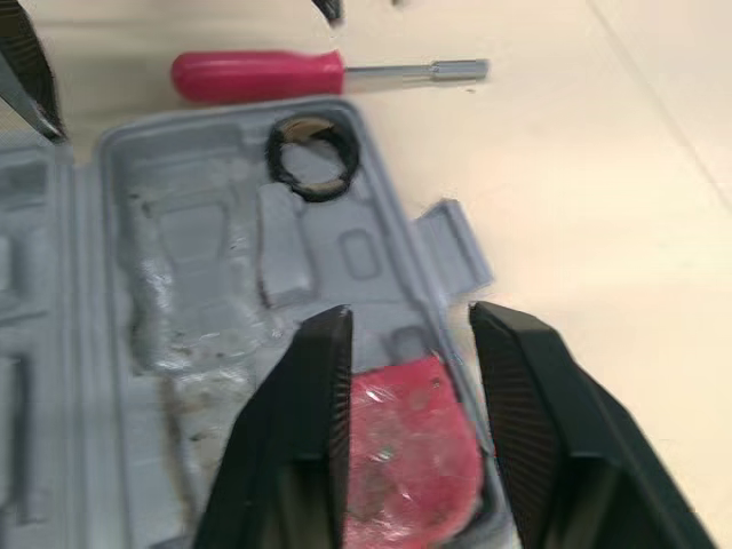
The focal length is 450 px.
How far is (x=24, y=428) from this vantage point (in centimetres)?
14.7

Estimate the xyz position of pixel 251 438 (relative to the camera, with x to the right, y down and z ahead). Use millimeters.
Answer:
(-16, 23, 61)

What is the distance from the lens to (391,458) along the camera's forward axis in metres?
0.150

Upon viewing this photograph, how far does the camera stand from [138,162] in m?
0.209

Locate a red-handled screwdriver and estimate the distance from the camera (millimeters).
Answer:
[257, 74], 238 millimeters

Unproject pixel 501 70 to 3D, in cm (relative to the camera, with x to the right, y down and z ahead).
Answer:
(8.7, -13.3, 29.0)

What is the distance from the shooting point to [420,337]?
0.180m

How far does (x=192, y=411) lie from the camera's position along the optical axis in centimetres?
15.9

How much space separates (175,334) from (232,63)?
14.7 cm

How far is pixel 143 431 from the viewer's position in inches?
5.97

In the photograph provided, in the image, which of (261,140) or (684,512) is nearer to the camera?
(684,512)

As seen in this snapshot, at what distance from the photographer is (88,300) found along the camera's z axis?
0.170 m

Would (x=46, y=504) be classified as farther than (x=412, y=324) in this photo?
No

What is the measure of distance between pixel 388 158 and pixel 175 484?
7.03 inches

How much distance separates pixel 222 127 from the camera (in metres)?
0.217

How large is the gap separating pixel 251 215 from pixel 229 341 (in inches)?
2.42

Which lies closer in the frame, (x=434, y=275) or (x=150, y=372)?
(x=150, y=372)

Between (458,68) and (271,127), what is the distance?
0.426 ft
